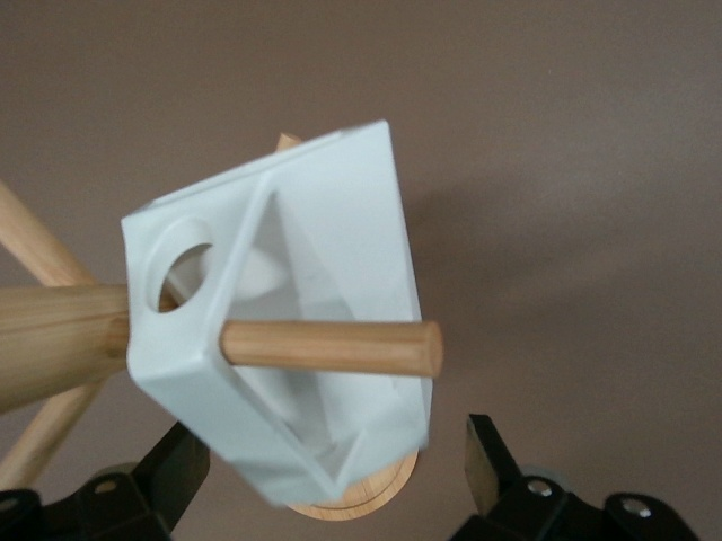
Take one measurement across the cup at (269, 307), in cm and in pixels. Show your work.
Actual size ≈ 8.8 cm
Edge pixels: (244, 164), (303, 502)
Size in the image = sqrt((303 - 244)^2 + (502 - 164)^2) = 343 px
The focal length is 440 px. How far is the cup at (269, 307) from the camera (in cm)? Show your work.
Depth = focal length * actual size / size in the image = 440 * 8.8 / 343 = 11.3 cm
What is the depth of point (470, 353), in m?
0.358
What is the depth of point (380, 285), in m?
0.117
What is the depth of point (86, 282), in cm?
11.6
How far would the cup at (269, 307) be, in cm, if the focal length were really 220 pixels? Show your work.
Depth = focal length * actual size / size in the image = 220 * 8.8 / 343 = 5.6 cm
